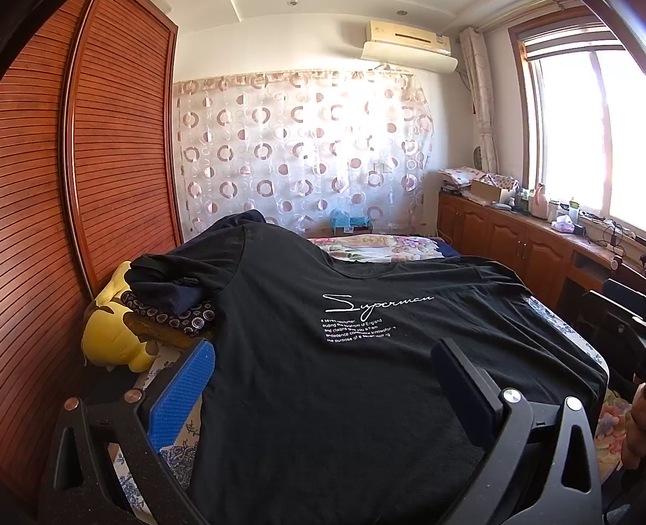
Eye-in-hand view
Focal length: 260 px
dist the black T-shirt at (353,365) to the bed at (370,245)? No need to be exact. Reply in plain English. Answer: The vector from the black T-shirt at (353,365) to the bed at (370,245) has a length of 4 feet.
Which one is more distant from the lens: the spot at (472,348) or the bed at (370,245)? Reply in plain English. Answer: Out of the spot at (472,348) and the bed at (370,245), the one further from the camera is the bed at (370,245).
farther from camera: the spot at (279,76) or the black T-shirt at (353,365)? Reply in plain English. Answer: In this photo, of the spot at (279,76) and the black T-shirt at (353,365), the more distant one is the spot at (279,76).
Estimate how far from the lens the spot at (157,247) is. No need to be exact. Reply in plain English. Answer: The distance from the camera to the spot at (157,247) is 3 feet.
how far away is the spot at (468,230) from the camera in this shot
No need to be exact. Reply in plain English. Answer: The scene depth at the spot at (468,230) is 6 feet.
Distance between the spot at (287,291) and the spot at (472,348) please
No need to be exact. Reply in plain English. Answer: The straight-line distance between the spot at (287,291) and the spot at (472,348) is 1 foot.
